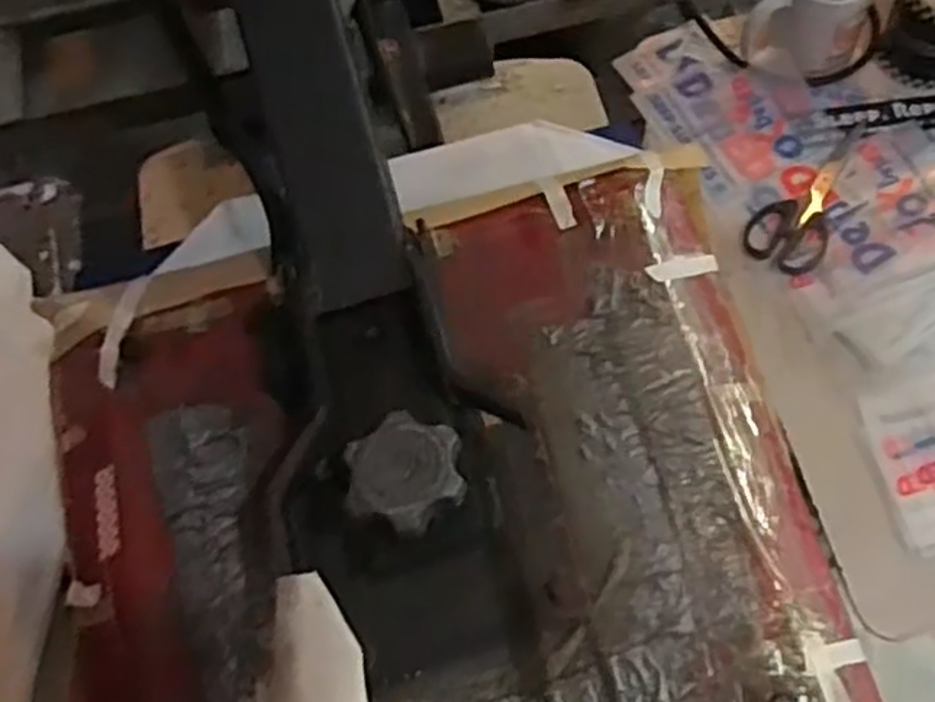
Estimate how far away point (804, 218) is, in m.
0.74
